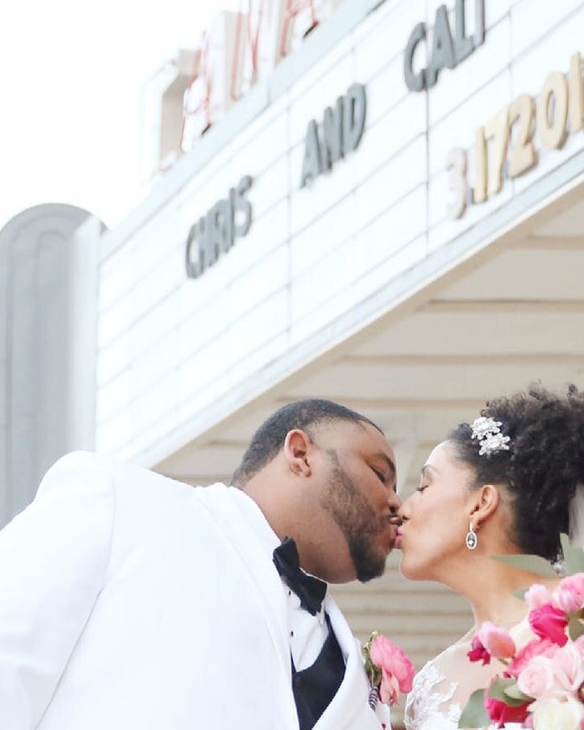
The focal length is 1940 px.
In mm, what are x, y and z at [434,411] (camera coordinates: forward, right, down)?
(9763, 716, 234)

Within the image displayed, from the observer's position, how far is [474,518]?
4.52m

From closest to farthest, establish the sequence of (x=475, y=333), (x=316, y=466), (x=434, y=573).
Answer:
(x=316, y=466) < (x=434, y=573) < (x=475, y=333)

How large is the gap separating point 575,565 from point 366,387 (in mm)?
5437

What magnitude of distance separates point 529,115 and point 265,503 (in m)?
4.10

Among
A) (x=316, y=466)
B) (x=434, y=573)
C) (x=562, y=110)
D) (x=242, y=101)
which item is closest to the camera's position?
(x=316, y=466)

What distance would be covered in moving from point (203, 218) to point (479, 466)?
21.1 feet

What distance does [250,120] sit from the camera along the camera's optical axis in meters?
10.4

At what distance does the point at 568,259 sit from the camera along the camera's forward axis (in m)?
7.80

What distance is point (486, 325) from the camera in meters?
8.58

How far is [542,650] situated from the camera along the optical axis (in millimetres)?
3933

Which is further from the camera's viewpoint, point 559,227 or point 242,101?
point 242,101

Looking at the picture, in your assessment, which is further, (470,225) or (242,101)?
(242,101)

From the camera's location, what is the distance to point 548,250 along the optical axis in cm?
769

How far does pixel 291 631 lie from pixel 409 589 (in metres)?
9.32

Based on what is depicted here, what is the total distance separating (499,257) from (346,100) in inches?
69.5

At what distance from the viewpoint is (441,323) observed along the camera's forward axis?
856cm

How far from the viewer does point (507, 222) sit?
7.49 m

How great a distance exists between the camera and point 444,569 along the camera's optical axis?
14.8ft

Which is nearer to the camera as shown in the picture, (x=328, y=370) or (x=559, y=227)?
(x=559, y=227)

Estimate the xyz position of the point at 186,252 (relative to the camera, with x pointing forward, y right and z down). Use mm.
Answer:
(11072, -597, -639)

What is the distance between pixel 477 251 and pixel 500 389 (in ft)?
5.99

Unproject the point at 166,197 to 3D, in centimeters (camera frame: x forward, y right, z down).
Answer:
(1152, -74, -99)
